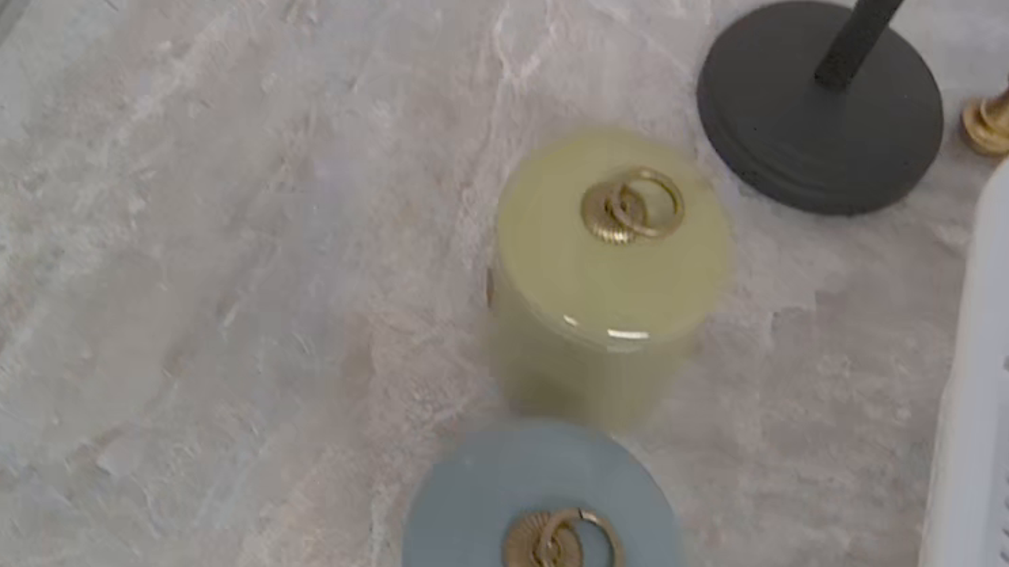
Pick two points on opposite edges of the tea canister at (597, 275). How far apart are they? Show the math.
Real size ≈ 7.2 cm
Edges: (494, 255), (717, 299)
Size in pixels = sqrt((717 - 494)^2 + (299 - 255)^2) = 227 px
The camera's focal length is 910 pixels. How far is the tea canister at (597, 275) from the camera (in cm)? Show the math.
Distance from the camera = focal length * real size / size in pixels = 910 * 7.2 / 227 = 28.9 cm
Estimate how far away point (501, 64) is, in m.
0.439
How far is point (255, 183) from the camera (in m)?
0.403
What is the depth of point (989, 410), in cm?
26.6
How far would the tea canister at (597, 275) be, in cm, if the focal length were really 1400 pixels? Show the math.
Distance from the camera = focal length * real size / size in pixels = 1400 * 7.2 / 227 = 44.4 cm
